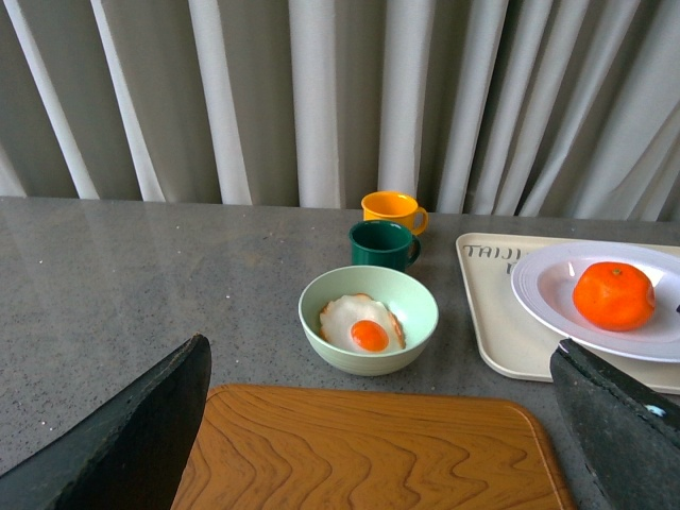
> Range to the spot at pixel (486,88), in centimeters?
about 56.4 centimeters
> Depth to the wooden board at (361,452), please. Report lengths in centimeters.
about 31.4 centimeters
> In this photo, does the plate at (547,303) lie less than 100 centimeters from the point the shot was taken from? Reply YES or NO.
YES
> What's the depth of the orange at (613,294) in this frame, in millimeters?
about 416 millimeters
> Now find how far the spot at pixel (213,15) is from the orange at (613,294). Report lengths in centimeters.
about 55.8 centimeters
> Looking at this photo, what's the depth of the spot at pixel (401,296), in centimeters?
about 44.0 centimeters
